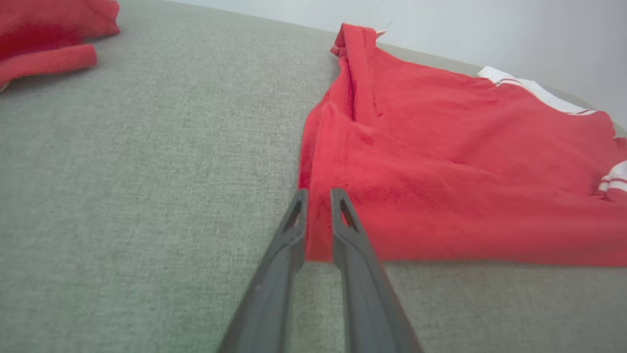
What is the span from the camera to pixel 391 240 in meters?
0.131

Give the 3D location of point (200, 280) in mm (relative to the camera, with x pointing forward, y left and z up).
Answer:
(112, 53, -49)

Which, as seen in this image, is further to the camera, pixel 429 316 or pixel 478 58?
pixel 478 58

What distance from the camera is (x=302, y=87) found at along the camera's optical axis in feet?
0.706

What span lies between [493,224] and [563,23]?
2.491ft

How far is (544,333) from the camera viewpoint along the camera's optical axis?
0.432 feet

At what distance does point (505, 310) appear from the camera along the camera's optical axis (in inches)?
5.27

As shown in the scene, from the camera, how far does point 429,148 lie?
193 millimetres

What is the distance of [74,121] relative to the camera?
14.6 centimetres

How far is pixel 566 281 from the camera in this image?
0.152 metres

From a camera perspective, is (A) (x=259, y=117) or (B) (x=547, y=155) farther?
(B) (x=547, y=155)

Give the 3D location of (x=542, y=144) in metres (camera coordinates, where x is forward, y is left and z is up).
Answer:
(0.232, -0.226, 0.032)

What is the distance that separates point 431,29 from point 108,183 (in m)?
0.674

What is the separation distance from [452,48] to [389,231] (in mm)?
655

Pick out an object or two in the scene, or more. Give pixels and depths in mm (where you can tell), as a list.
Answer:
- garment (447,163): 168 mm
- red cloth (37,32)

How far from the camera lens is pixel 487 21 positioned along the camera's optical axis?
1.836 feet

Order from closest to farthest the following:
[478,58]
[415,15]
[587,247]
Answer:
1. [587,247]
2. [415,15]
3. [478,58]

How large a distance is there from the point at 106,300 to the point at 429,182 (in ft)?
0.579
